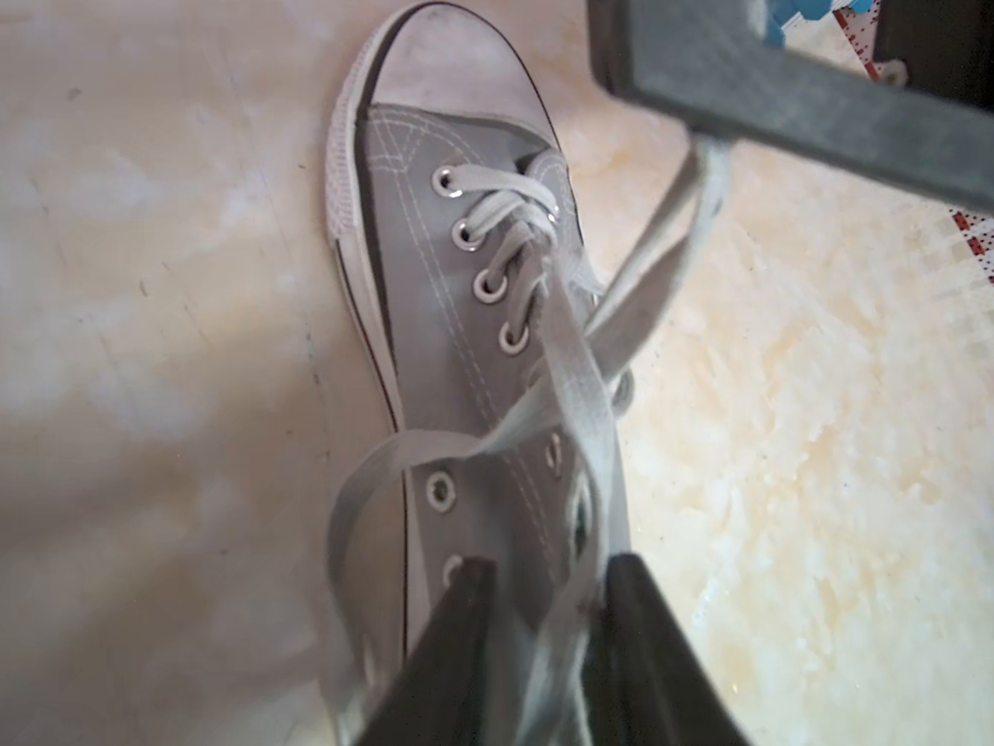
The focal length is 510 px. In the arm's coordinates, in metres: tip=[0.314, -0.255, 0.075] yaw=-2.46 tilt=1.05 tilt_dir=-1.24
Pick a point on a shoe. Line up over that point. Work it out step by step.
Shoe: pixel (499, 351)
Spot straight below the gripper: (545, 586)
Error right in the image: about -0.006 m
Error up in the image: about 0.048 m
Image right, in the arm's axes = (cos(yaw), sin(yaw)) = (cos(-2.46), sin(-2.46)) = (-0.777, -0.630)
Image up, in the arm's axes = (-sin(yaw), cos(yaw)) = (0.630, -0.777)
Move = error right * image right + error up * image up = -0.006 * (-0.777, -0.630) + 0.048 * (0.630, -0.777) = (0.035, -0.034) m
Goal = tip + move = (0.314, -0.255) + (0.035, -0.034) = (0.349, -0.289) m
Distance to move = sqrt(0.035^2 + (-0.034)^2) = 0.049 m
Lined up to begin with (within 0.02 m)? 0.049 >= 0.02, so no
